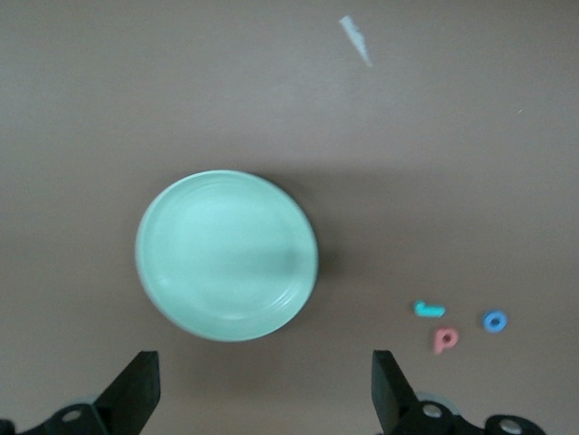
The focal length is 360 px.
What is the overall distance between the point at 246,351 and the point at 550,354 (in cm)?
37.0

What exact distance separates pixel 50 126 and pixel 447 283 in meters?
0.480

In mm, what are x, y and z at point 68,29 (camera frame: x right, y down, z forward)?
(-228, -194, 372)

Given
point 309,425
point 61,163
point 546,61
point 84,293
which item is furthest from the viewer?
point 309,425

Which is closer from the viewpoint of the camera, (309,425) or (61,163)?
(61,163)

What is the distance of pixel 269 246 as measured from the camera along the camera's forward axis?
411mm

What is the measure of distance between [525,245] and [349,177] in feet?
0.697

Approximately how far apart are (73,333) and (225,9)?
0.426m

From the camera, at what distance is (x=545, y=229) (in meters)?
0.394

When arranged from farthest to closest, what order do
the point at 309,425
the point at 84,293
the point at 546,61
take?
the point at 309,425
the point at 84,293
the point at 546,61

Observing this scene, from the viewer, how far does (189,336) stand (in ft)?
1.472

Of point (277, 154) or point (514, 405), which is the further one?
point (514, 405)

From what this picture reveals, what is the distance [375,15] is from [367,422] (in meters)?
0.479

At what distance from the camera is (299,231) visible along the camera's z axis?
39.4 cm

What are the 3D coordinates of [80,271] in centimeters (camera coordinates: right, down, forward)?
(-25.5, 6.6, 43.5)

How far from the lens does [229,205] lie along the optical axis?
1.321 ft

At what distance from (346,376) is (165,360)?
0.763 ft

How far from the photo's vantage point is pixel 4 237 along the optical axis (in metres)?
0.430

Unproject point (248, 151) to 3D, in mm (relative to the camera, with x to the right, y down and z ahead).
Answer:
(-45, -71, 391)

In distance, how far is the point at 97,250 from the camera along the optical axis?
42.8 cm

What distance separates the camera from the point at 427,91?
36.8 cm

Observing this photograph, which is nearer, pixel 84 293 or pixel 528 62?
pixel 528 62

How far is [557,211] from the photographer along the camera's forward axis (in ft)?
1.276
